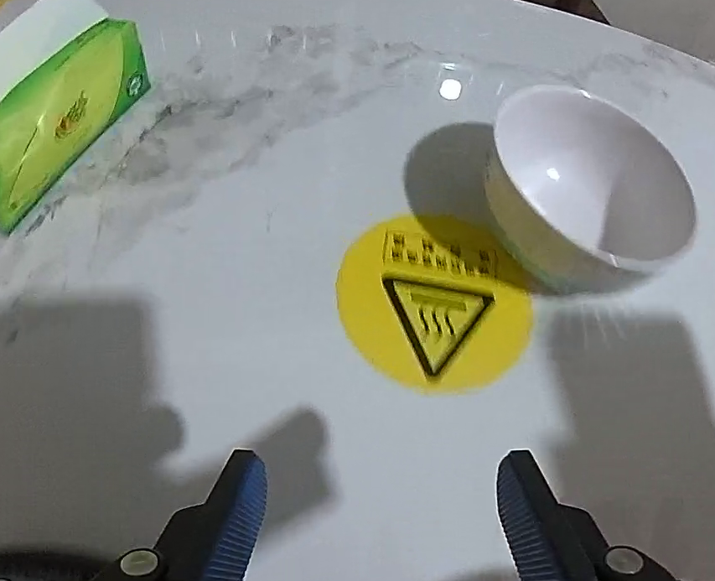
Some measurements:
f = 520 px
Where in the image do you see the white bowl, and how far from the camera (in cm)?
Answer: (596, 213), 29 cm
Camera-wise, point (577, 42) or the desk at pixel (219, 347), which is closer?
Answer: desk at pixel (219, 347)
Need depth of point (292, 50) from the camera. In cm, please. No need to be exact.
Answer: 33
